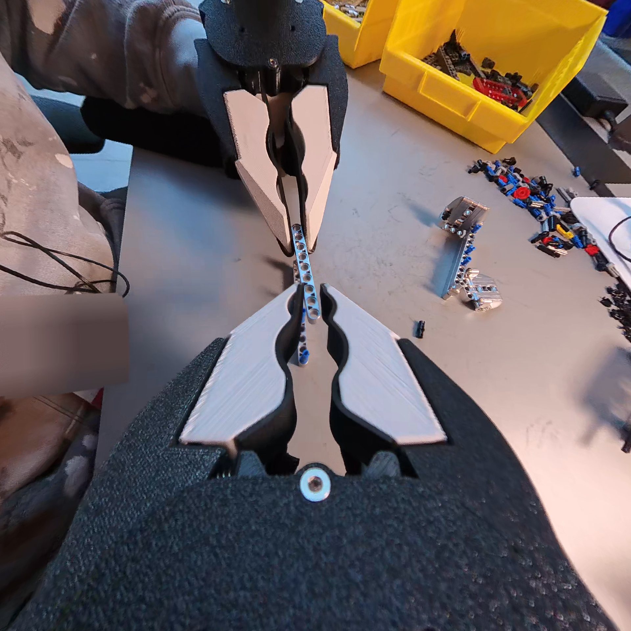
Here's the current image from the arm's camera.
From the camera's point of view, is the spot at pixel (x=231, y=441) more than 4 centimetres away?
Yes
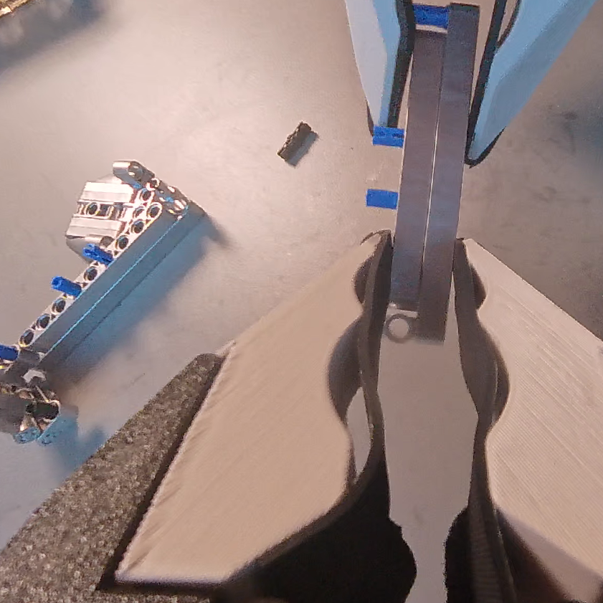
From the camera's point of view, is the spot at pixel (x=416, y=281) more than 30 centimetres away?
No
